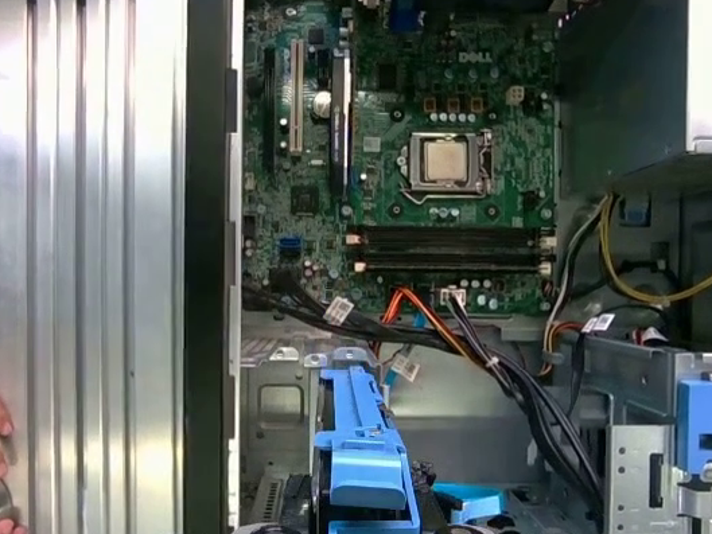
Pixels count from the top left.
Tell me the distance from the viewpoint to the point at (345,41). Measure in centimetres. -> 36.5 cm.
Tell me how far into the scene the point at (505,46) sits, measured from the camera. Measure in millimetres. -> 430 mm.
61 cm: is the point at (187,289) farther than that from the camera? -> No.
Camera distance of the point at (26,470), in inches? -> 16.1 in.
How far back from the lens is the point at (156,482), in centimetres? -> 41.7 cm.
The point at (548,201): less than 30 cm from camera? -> No.
